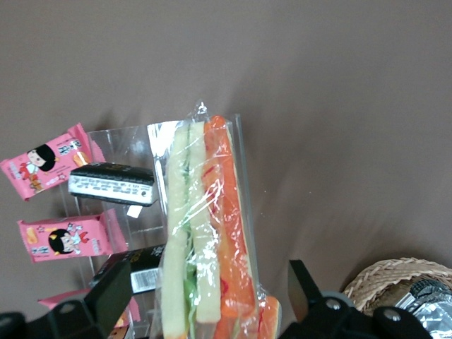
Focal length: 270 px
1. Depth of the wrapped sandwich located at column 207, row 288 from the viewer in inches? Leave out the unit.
5.7
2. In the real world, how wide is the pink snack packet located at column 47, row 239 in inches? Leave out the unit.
2.0
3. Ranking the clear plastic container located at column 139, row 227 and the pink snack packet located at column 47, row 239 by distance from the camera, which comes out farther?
clear plastic container
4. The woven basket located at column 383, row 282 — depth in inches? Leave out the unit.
13.7
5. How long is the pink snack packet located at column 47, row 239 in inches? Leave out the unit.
4.2
